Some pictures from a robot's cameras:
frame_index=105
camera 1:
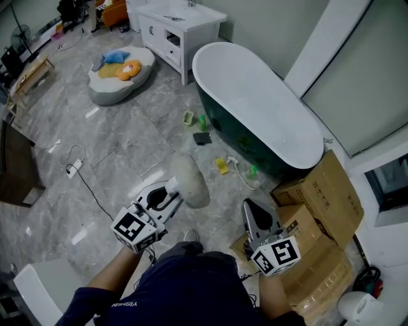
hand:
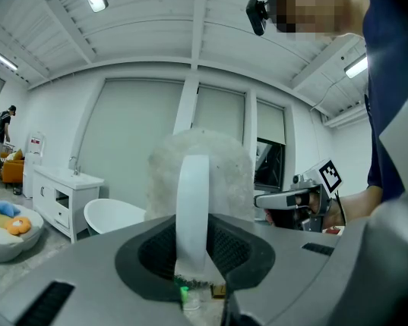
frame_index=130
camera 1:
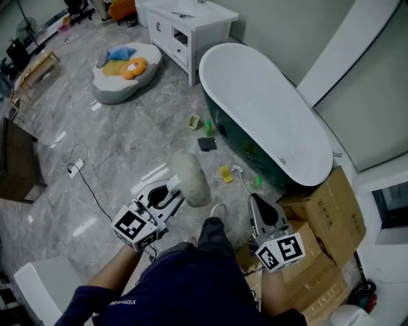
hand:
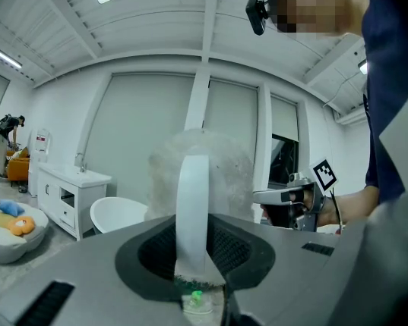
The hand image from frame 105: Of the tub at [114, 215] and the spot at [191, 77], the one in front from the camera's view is the tub at [114, 215].
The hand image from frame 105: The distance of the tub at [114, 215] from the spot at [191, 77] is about 2.14 metres.
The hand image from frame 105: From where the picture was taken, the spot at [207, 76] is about 1.49 metres away.
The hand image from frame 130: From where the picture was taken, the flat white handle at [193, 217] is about 0.08 metres away.
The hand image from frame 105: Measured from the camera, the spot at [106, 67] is 1.25 metres away.
